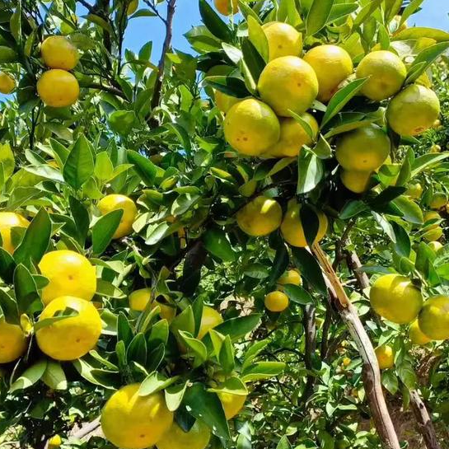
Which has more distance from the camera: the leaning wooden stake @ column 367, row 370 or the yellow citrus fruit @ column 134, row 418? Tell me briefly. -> The farther one is the leaning wooden stake.
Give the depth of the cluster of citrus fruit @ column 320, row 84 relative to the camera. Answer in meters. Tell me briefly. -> Its depth is about 0.714m.
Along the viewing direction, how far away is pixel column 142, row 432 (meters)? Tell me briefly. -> I'd say 0.661m.
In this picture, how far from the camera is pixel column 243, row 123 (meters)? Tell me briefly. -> The depth is 0.668m.
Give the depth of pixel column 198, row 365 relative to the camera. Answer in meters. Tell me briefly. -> The depth is 0.688m.
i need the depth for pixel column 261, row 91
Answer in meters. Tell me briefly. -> 0.677m, roughly.
